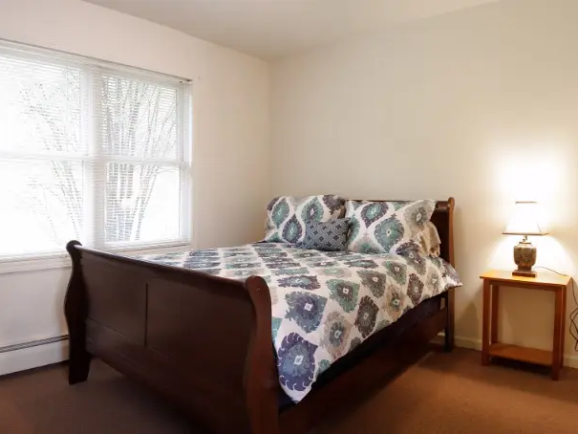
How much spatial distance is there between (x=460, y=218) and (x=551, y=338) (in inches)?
38.0

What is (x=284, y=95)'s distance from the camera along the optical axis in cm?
427

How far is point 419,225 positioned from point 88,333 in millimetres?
2151

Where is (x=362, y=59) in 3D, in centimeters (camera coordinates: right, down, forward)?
(62, -132, 369)

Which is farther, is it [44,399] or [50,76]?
[50,76]

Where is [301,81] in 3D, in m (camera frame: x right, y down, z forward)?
(0.12, -1.28, 4.13)

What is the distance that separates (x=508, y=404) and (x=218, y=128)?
2954 millimetres

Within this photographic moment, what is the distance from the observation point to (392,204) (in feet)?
10.1

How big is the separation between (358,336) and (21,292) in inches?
85.2

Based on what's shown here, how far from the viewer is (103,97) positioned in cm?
310

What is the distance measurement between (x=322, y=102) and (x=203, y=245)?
65.6 inches

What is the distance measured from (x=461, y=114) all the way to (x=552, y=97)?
563 millimetres

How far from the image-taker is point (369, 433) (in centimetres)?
199

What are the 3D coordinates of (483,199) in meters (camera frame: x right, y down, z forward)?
(1.37, -0.12, 3.11)

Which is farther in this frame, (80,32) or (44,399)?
(80,32)

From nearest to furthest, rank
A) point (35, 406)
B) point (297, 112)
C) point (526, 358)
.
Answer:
point (35, 406) < point (526, 358) < point (297, 112)

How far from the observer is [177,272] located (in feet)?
5.86

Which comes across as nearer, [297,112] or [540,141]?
[540,141]

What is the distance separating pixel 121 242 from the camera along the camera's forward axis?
10.7 ft

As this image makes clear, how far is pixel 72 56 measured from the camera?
2.91 m

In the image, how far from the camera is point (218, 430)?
1.60 metres

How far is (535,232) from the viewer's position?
2.71m

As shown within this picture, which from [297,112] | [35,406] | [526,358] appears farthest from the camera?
[297,112]
